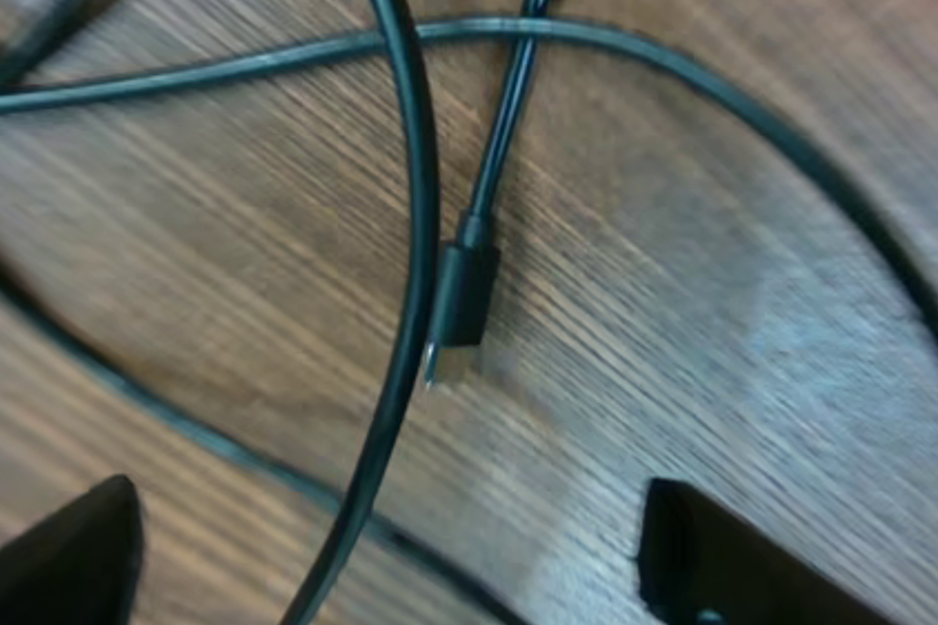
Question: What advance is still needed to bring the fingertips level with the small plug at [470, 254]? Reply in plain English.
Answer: The small plug at [470, 254] lies ahead of the gripper tips, along the gripper axis, by 29 millimetres.

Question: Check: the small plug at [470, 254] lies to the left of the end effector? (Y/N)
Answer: N

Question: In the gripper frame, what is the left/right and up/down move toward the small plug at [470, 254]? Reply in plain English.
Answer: To center the small plug at [470, 254] on the tool axis, the gripper moves 10 millimetres right and 24 millimetres up.

